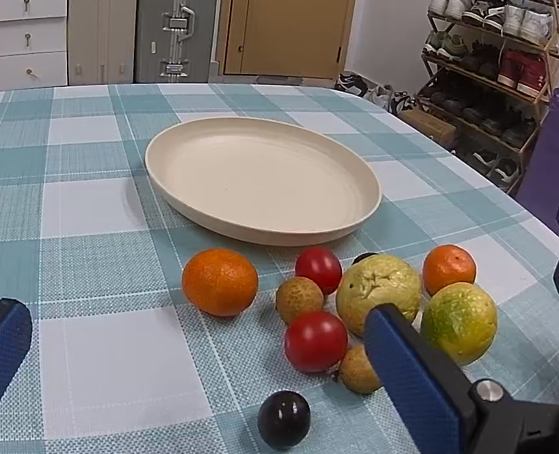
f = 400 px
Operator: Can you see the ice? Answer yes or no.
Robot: No
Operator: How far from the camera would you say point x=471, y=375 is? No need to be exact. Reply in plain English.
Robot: 214 millimeters from the camera.
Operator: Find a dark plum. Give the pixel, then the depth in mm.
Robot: x=283, y=419, 152 millimeters
